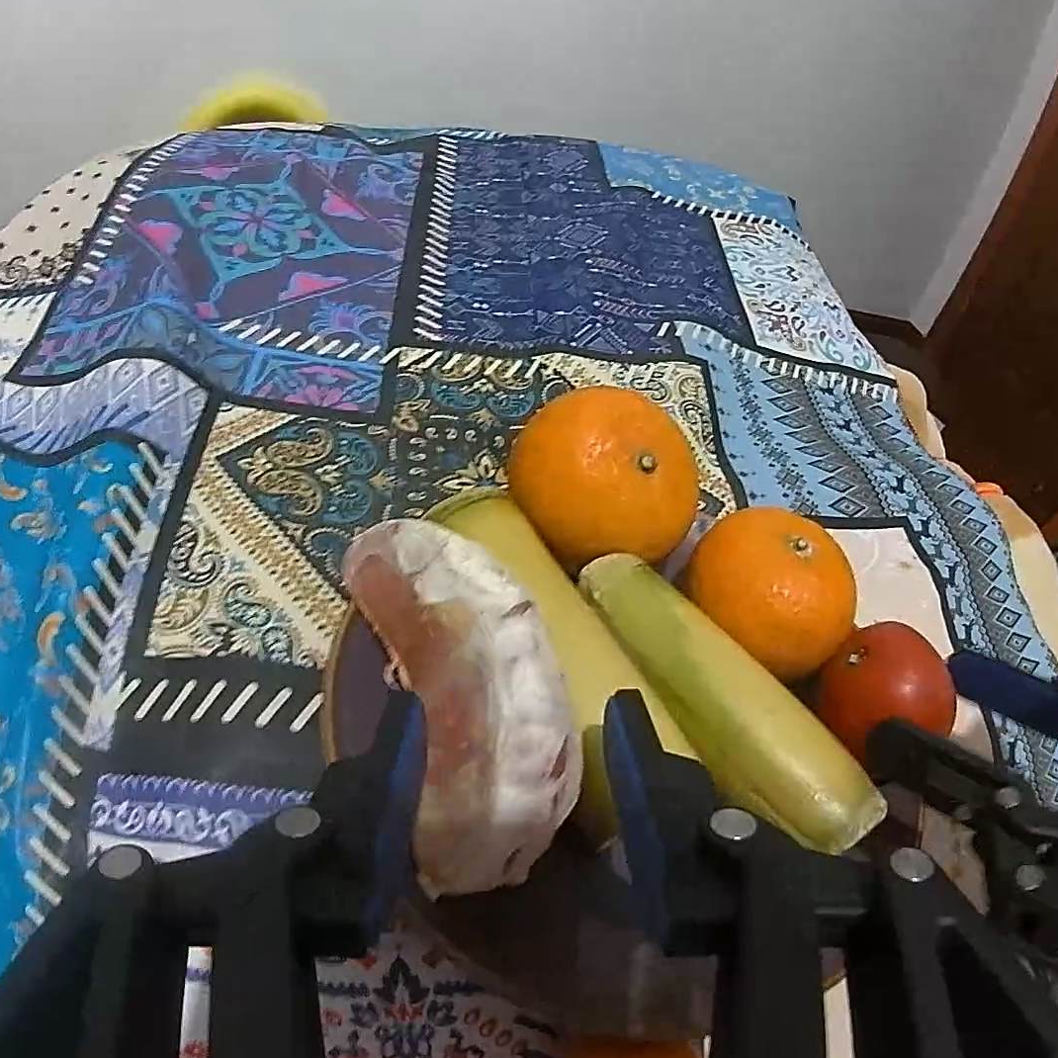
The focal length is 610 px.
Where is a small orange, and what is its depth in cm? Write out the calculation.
Pixel: (602, 471)
Opposite edges: (550, 402), (666, 556)
Span in pixels = √((666 - 550)² + (556 - 402)²) = 193 px
True span ≈ 6.3 cm
Distance from the camera = focal length × true span / span in pixels = 610 × 6.3 / 193 = 19.9 cm
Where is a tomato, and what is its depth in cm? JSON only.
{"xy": [888, 672], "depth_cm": 15.5}
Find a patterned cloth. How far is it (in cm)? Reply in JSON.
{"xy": [36, 605], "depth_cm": 15.1}
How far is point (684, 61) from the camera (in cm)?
91.9
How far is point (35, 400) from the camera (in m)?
0.200
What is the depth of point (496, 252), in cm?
33.9
